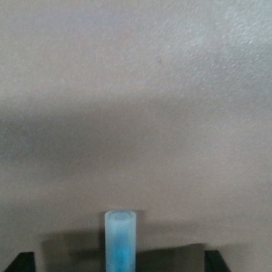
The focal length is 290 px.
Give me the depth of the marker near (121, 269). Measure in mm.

145

